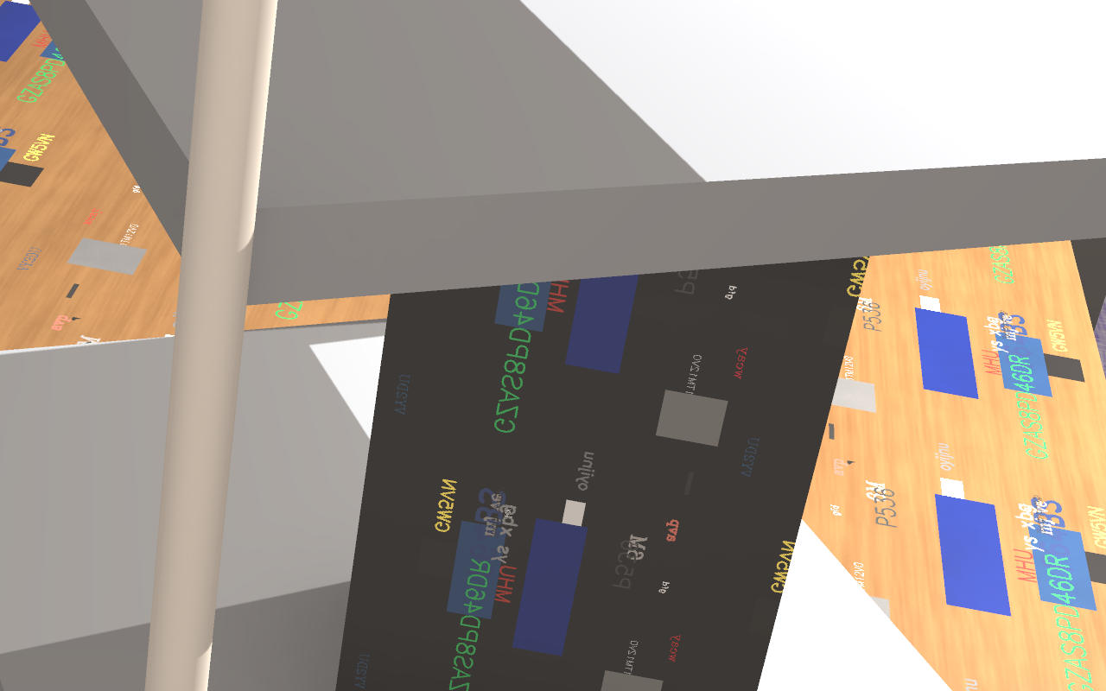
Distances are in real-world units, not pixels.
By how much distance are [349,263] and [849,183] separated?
0.299 feet

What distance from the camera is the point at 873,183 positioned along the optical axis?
38.2cm

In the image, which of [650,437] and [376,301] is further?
[376,301]

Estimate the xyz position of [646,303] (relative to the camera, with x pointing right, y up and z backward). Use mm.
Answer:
(19, 9, -449)

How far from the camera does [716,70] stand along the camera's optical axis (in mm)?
409

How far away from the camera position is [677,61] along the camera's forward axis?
0.410 m

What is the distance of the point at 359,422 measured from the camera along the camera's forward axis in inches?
24.91

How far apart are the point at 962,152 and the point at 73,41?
0.531 ft

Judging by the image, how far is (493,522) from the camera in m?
0.479

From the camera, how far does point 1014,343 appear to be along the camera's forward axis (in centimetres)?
118.4

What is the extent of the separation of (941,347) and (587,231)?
2.723 feet

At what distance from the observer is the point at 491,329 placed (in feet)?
1.494

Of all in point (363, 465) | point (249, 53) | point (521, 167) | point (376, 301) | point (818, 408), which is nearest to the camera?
point (249, 53)

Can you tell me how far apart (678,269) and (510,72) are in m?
0.050

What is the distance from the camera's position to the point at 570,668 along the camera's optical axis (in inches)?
19.53

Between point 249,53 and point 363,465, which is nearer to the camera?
point 249,53

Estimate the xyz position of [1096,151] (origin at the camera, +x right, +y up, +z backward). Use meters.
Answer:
(0.100, 0.036, -0.404)

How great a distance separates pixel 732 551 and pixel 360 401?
193 mm

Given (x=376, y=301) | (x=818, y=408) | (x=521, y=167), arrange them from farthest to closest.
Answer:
(x=376, y=301) > (x=818, y=408) > (x=521, y=167)

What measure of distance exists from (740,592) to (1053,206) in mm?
123

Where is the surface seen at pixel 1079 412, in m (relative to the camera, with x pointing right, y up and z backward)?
(0.270, -0.034, -1.129)

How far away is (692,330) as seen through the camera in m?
0.451
